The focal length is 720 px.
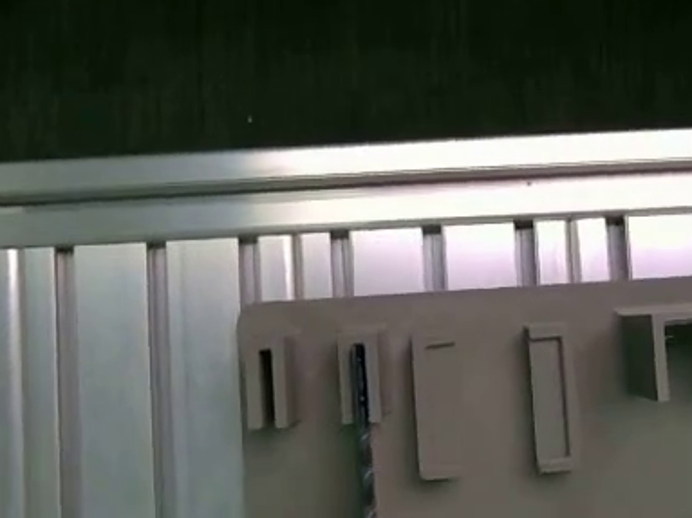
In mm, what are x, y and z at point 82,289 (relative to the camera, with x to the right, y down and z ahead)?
(-112, 13, 318)

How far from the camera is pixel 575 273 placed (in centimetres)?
30.0

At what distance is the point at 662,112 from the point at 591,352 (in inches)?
36.53

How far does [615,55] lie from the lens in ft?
3.608

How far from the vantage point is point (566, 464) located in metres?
0.274

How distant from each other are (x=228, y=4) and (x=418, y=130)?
0.360 meters

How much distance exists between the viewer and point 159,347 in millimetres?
313

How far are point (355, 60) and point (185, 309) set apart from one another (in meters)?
0.889

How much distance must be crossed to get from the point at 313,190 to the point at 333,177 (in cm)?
1.0

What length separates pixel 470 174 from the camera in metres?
0.308

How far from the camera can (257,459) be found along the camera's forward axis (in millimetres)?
299

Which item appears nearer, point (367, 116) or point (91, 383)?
point (91, 383)

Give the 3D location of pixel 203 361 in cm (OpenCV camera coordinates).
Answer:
(-6.0, 4.4, 31.0)

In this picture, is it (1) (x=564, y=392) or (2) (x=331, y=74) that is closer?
(1) (x=564, y=392)

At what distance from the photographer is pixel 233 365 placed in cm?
30.8

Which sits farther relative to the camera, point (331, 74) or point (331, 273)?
point (331, 74)

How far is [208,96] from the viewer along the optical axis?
45.29 inches

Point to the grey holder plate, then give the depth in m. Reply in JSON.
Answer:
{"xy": [607, 473], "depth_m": 0.283}
